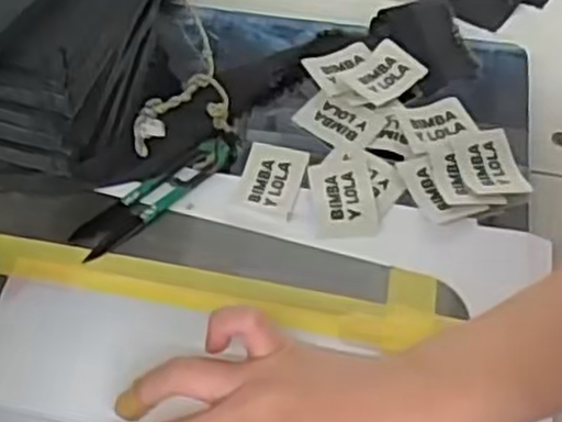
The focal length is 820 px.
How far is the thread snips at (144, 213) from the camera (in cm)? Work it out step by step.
Endpoints: (80, 245), (234, 134)
Actual size ≈ 10.6 cm
Size in the image = √((234 - 80)² + (245 - 134)²) = 190 px
Depth = focal length · actual size / size in the image = 820 · 10.6 / 190 = 45.7 cm
